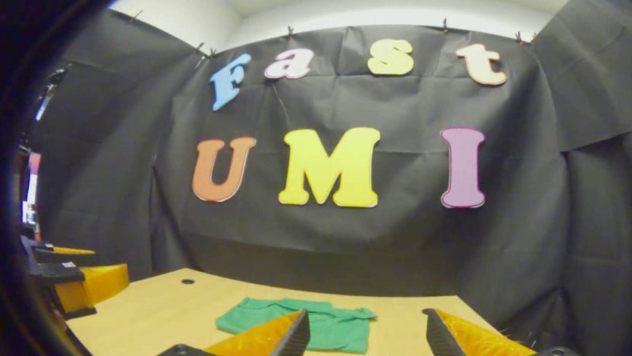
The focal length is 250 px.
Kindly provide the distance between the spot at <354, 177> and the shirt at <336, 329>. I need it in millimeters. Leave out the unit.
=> 541
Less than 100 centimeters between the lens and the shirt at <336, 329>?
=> yes
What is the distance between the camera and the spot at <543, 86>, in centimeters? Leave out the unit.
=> 62.2
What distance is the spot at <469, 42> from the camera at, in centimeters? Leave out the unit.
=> 82.6
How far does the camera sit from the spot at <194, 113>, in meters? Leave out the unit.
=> 1.117
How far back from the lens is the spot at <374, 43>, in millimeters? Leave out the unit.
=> 973
